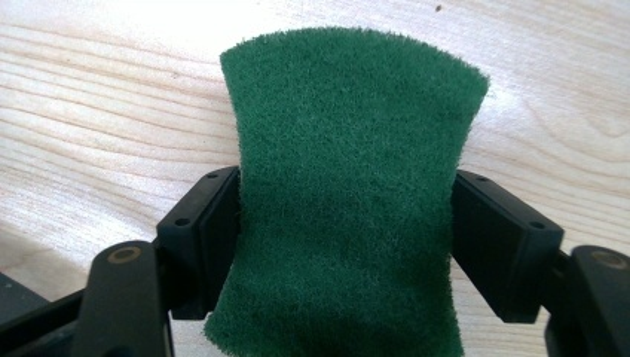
1. How far does the surface at (494, 267) lie from the point of view of this shot?
(A) 11.1 centimeters (B) 17.2 centimeters (C) 7.2 centimeters
C
2. How far does the surface at (529, 40) lie from the point of view of this shot?
(A) 11.5 centimeters (B) 33.6 centimeters (C) 23.5 centimeters (D) 16.5 centimeters
A
3. How far does the surface at (48, 189) lie from the point of view of this shot?
(A) 23.1 centimeters (B) 2.9 centimeters (C) 11.5 centimeters (D) 5.8 centimeters
C
4. How far does the surface at (345, 60) lie from the point of view of this shot?
(A) 13.1 centimeters (B) 39.5 centimeters (C) 22.8 centimeters (D) 7.6 centimeters
D
5. How far does the surface at (72, 235) lie from the point of view of this shot?
(A) 17.7 centimeters (B) 11.7 centimeters
B
6. How far does the surface at (437, 115) lie from the point of view of this shot?
(A) 4.4 centimeters (B) 2.5 centimeters (C) 7.8 centimeters (D) 1.4 centimeters
C
7. need distance the surface at (494, 267) to the surface at (48, 189)
(A) 14.4 centimeters (B) 9.3 centimeters
A
8. Guess how far the surface at (37, 67) is from the lens.
(A) 7.8 centimeters (B) 11.2 centimeters (C) 16.1 centimeters (D) 23.0 centimeters
B
